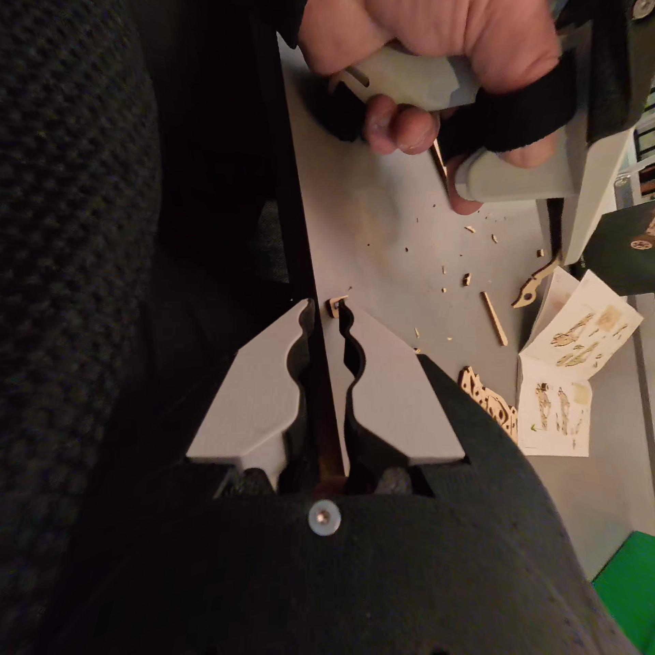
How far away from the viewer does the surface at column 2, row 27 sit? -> approx. 0.056m
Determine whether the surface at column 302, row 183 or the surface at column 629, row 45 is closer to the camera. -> the surface at column 629, row 45
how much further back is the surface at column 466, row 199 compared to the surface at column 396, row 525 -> approx. 0.103m
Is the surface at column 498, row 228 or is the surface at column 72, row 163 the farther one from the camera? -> the surface at column 498, row 228
